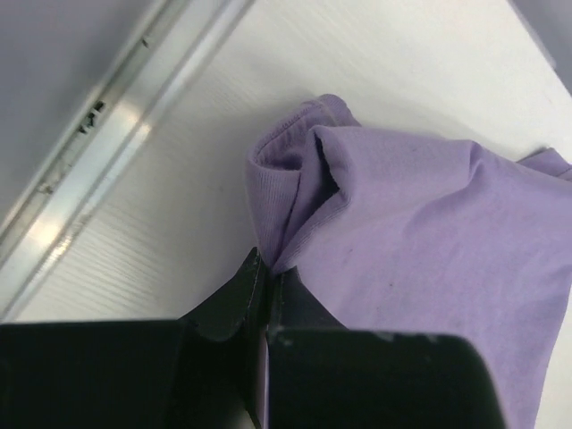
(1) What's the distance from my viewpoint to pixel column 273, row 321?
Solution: 0.078 m
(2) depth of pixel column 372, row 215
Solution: 0.167 m
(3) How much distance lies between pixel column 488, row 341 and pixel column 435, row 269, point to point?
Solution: 0.084 m
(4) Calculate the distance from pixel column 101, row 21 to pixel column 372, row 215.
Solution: 0.152 m
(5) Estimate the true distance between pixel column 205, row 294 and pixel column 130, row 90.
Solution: 0.113 m
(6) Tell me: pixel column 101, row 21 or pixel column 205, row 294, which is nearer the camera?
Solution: pixel column 101, row 21
